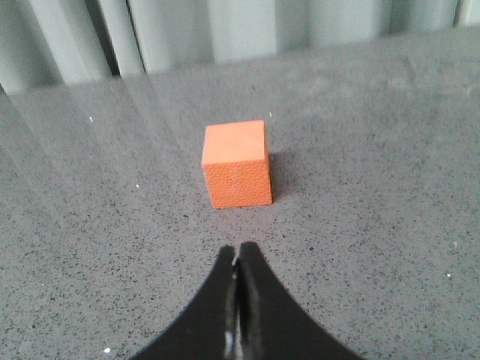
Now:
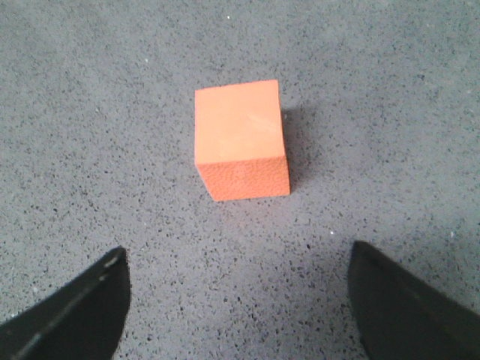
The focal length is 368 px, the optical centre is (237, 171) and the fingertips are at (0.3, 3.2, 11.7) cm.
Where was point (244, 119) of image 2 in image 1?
[239, 139]
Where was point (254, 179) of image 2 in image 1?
[244, 183]
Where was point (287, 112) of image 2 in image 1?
[273, 155]
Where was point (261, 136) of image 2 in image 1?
[249, 148]
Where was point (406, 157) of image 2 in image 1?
[360, 181]
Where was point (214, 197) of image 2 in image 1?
[213, 204]
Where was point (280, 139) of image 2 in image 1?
[262, 150]
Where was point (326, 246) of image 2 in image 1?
[297, 235]
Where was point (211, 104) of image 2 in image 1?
[217, 133]
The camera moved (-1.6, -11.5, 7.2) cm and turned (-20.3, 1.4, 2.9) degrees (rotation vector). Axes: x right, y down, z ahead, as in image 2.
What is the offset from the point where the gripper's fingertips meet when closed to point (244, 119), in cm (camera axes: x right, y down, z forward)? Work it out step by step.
Match in image 1: (239, 139)
Lens distortion: small
With the camera's turn undone = (239, 139) rotated by (20.3, -1.4, -2.9) degrees = (224, -3)
Parallax in y = -3 - 119 = -122 px
Pixels from centre = -3 - 171 = -174 px
Depth = (focal length * move down - pixels from centre * move ahead) / parallax = (368 * (-11.5) - (-174) * 7.2) / (-122) = (-4232 - (-1252.8)) / (-122) = -2979.2 / (-122) = 24.4 cm
Right of the camera = (x - centre x) * depth / focal length = (244 - 237) * 24.4 / 368 = 0.5 cm
Down from the camera = (y - centre y) * depth / focal length = (119 - 171) * 24.4 / 368 = -3.4 cm
From the fingertips = (right, down, depth) - fingertips = (0.5, -3.4, 24.4) - (0.3, 3.2, 11.7) = (0.2, -6.6, 12.7) cm
Is that point where the fingertips would close? no
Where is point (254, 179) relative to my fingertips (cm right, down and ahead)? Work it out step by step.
Match in image 1: (244, 183)
Lens distortion: small
With the camera's turn undone = (244, 183) rotated by (20.3, -1.4, -2.9) degrees = (232, 48)
Parallax in y = 48 - 179 = -131 px
Pixels from centre = 48 - 171 = -123 px
Depth = (focal length * move down - pixels from centre * move ahead) / parallax = (368 * (-11.5) - (-123) * 7.2) / (-131) = (-4232 - (-885.6)) / (-131) = -3346.4 / (-131) = 25.5 cm
Right of the camera = (x - centre x) * depth / focal length = (254 - 237) * 25.5 / 368 = 1.2 cm
Down from the camera = (y - centre y) * depth / focal length = (179 - 171) * 25.5 / 368 = 0.6 cm
From the fingertips = (right, down, depth) - fingertips = (1.2, 0.6, 25.5) - (0.3, 3.2, 11.7) = (0.9, -2.6, 13.8) cm
Is that point where the fingertips would close? no
